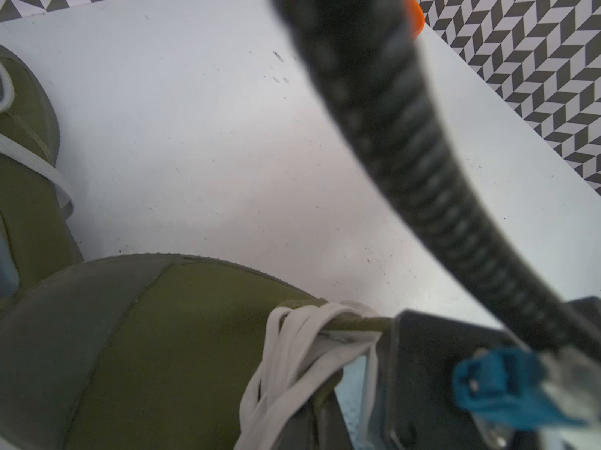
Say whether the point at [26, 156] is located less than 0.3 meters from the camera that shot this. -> Yes.
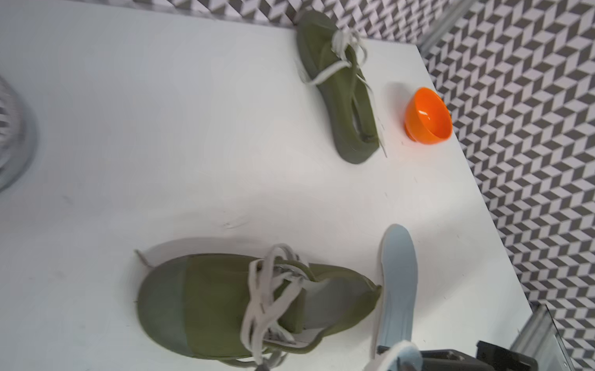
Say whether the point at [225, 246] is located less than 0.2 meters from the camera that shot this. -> No.
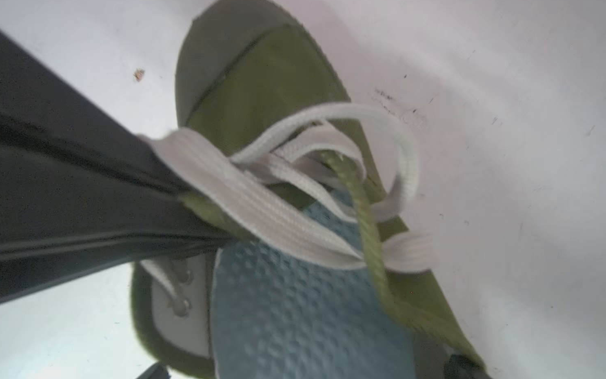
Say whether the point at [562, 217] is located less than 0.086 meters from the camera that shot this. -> No.
